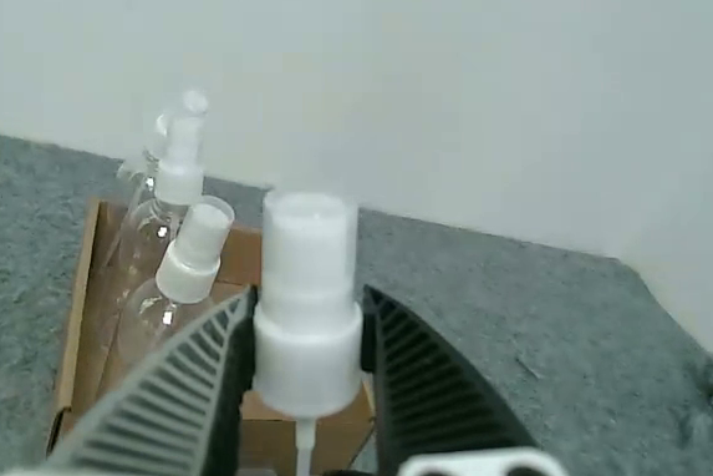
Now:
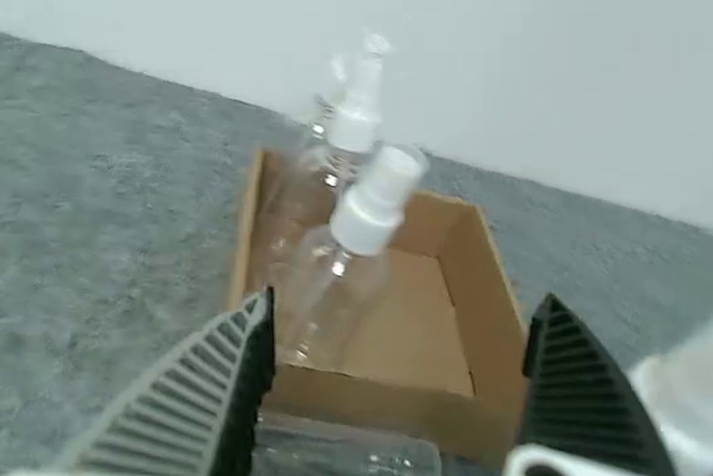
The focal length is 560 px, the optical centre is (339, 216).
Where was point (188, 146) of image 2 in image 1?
[21, 201]
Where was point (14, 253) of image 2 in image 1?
out of view
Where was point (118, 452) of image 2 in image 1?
on the gripper
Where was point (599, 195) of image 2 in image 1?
[434, 216]
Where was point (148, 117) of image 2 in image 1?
out of view
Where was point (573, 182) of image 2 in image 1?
[411, 207]
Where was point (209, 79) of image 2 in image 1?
[45, 129]
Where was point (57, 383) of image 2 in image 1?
out of view
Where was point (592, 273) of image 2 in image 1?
[428, 289]
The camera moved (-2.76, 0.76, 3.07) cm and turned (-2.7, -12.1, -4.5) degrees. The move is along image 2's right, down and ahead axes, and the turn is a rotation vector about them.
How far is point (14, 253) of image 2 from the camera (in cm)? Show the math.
Same point in image 1: out of view, so can't triangulate
Estimated depth ≈ 32.7 cm
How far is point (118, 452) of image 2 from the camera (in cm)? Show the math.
Same point in image 1: it moves with the camera, so can't triangulate
Estimated depth ≈ 8.2 cm
